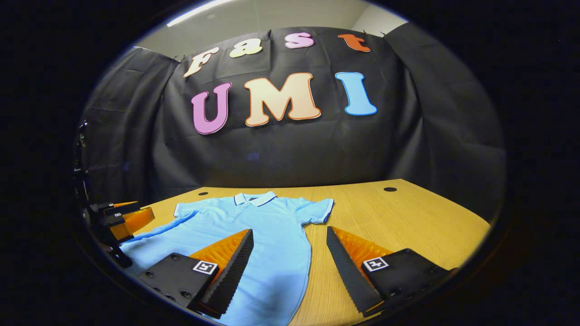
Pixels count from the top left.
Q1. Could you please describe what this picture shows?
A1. A fisheye view shows a gripper's jaws in front of a light blue collared shirt on a wooden table, with colourful letters reading "Fast UMI" on a black curtain behind it.

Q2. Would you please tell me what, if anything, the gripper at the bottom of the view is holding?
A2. The gripper's jaws are open and do not appear to be holding anything.

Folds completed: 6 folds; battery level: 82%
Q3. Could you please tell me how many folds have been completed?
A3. 6 folds have been completed.

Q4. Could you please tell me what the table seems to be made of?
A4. The table seems to be made of light-coloured wood.

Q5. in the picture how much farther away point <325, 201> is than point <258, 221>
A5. approximately 7.0 cm

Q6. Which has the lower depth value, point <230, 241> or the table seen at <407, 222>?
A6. point <230, 241>

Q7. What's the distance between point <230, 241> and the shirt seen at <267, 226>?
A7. approximately 22.8 cm

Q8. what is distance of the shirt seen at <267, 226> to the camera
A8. approximately 32.3 cm

